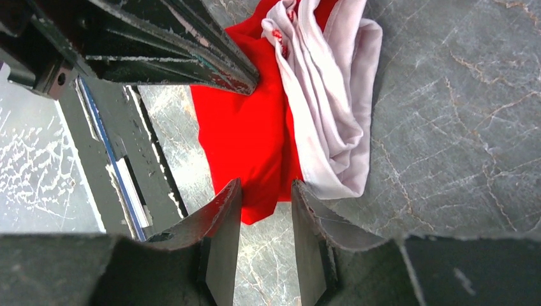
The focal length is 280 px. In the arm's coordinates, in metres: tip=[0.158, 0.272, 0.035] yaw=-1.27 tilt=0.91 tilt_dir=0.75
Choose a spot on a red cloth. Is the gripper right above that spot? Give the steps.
Red cloth: at (247, 136)
Where the gripper would land: (268, 183)
Error right in the image ≈ -0.014 m
Error up in the image ≈ 0.026 m
Image right, in the arm's axes = (cos(yaw), sin(yaw)) = (cos(-1.27), sin(-1.27)) = (0.296, -0.955)
Image up, in the arm's axes = (-sin(yaw), cos(yaw)) = (0.955, 0.296)
Move = error right × image right + error up × image up = -0.014 × (0.296, -0.955) + 0.026 × (0.955, 0.296) = (0.021, 0.021) m
Goal = tip + move = (0.158, 0.272) + (0.021, 0.021) = (0.179, 0.293) m
Distance to move = √(0.021² + 0.021²) = 0.030 m
Lined up (within 0.02 m)? 0.030 ≥ 0.02, so no
